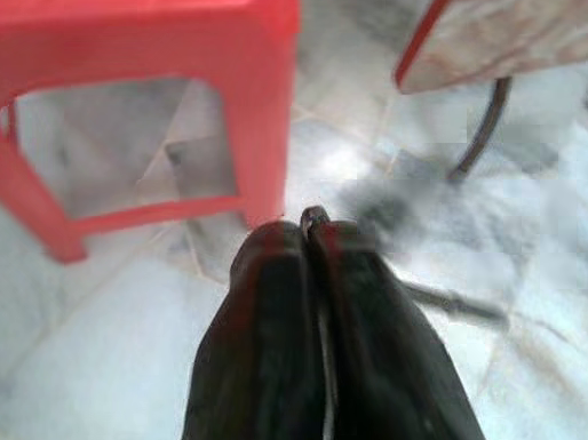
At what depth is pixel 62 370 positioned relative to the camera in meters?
0.585

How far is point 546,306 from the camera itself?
0.731m

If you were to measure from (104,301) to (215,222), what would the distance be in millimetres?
186

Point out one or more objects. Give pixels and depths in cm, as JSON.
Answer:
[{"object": "red-edged marble slab", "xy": [535, 17], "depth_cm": 44.3}, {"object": "marble floor", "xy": [89, 338], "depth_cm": 60.1}]

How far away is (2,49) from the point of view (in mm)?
251

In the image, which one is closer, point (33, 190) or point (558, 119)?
point (33, 190)

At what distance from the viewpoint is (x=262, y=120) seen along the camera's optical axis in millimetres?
394

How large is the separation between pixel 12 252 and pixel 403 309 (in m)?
0.677

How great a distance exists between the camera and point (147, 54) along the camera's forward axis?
281 millimetres

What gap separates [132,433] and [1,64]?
1.587ft

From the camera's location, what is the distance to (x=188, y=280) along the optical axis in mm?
641

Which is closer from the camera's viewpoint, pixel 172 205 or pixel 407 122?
pixel 172 205

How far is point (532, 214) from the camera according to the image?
0.773 m

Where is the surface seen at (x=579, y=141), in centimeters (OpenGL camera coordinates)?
(50.6, 14.0, -83.1)

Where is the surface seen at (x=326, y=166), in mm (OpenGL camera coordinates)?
(50, 84, -726)

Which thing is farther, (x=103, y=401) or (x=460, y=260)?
(x=460, y=260)

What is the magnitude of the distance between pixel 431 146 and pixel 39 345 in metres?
0.653

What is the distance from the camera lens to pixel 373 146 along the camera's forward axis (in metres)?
0.750
